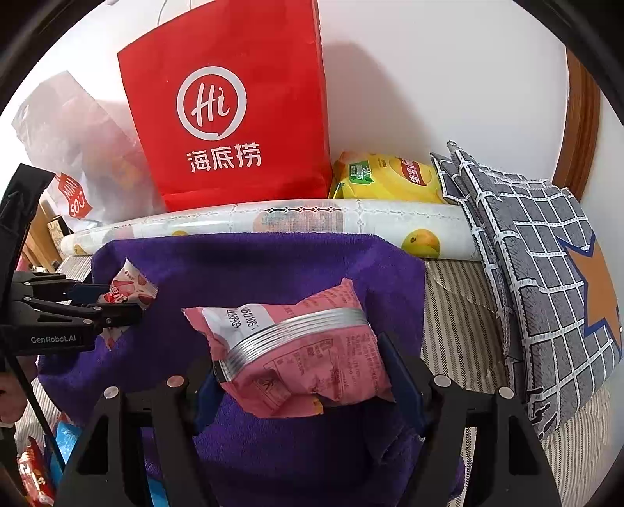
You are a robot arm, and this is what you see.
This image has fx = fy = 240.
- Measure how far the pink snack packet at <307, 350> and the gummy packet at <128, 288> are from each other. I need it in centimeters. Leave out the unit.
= 18.2
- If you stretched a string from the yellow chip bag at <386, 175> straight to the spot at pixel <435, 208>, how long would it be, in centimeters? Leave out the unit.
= 7.6
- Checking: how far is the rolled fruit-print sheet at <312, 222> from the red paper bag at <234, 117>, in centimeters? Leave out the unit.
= 13.4
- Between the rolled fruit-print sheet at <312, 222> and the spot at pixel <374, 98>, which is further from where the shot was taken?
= spot at pixel <374, 98>
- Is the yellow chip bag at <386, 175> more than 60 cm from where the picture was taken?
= Nope.
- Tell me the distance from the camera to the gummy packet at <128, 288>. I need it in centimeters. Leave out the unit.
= 17.0
